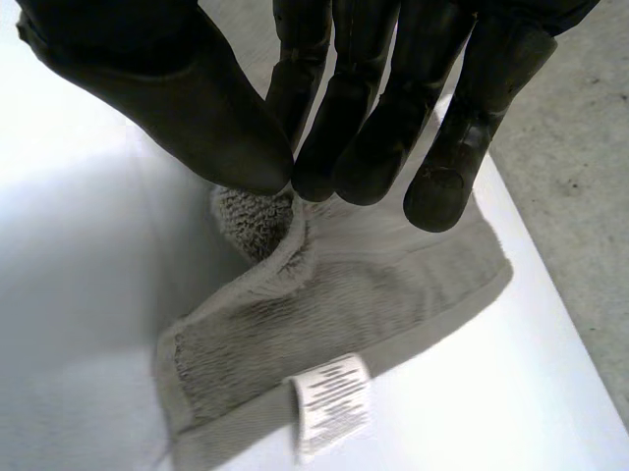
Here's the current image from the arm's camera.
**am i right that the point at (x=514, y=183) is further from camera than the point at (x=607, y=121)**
yep

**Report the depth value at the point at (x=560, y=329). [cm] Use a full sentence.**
Looking through the camera, the point at (x=560, y=329) is about 50.0 cm away.

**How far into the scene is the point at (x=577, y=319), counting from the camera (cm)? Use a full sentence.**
The distance between the lens and the point at (x=577, y=319) is 53.2 cm.

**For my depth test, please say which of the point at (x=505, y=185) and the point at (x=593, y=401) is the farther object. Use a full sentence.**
Between the point at (x=505, y=185) and the point at (x=593, y=401), the one lying at greater depth is the point at (x=505, y=185).

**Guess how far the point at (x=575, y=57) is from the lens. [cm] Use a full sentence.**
Along the camera's viewing axis, the point at (x=575, y=57) is 50.5 cm out.

